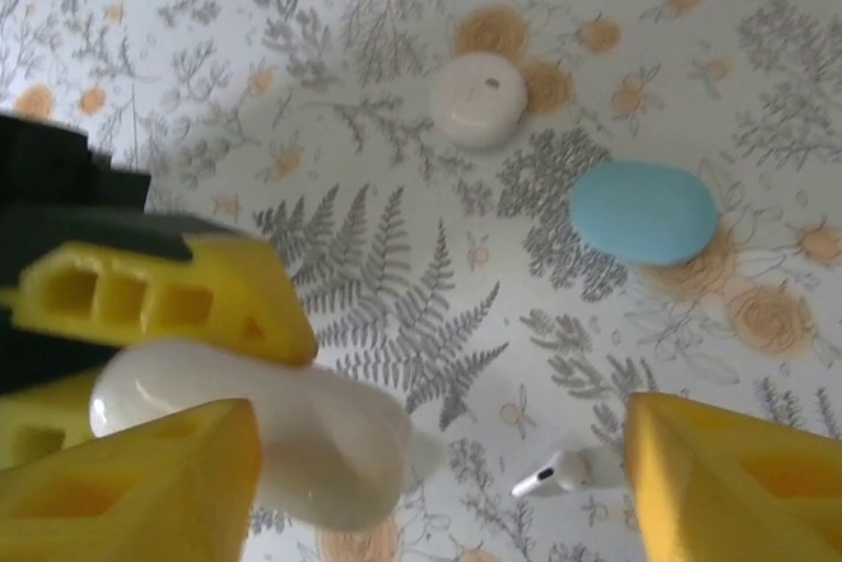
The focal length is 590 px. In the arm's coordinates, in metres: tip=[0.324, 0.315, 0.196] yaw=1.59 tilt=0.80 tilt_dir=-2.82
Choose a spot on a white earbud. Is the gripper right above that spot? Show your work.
White earbud: pixel (567, 471)
Going straight down, the gripper lands at: (560, 404)
Error right in the picture: about 0.002 m
Error up in the picture: about -0.026 m
Picture right, in the arm's axes = (cos(yaw), sin(yaw)) = (cos(1.59), sin(1.59)) = (-0.019, 1.000)
Picture up, in the arm's axes = (-sin(yaw), cos(yaw)) = (-1.000, -0.019)
Move = error right * picture right + error up * picture up = 0.002 * (-0.019, 1.000) + (-0.026) * (-1.000, -0.019) = (0.026, 0.002) m
Target = tip + move = (0.324, 0.315) + (0.026, 0.002) = (0.350, 0.317) m
Distance to move = sqrt(0.026^2 + 0.002^2) = 0.026 m
Lined up (within 0.02 m)? 0.026 >= 0.02, so no
